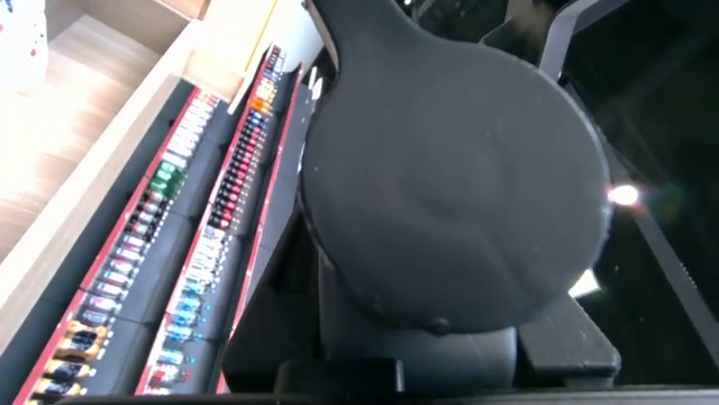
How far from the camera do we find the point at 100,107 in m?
0.843

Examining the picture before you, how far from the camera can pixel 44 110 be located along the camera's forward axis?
0.762 meters

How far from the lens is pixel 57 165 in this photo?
0.721 m

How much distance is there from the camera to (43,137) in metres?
0.732

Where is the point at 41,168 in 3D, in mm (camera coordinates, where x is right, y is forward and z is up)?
(-607, 702, 60)

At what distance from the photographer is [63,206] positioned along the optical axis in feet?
1.847

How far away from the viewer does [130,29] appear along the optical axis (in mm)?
988

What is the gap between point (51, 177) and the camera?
0.704 metres

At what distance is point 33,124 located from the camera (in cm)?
73.5

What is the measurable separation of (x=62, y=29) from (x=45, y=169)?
41.3 centimetres

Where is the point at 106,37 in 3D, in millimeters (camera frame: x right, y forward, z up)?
(-660, 960, 421)

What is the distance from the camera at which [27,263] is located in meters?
0.498

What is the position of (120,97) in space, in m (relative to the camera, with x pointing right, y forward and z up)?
(-0.576, 0.890, 0.247)

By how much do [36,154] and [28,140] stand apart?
0.114ft
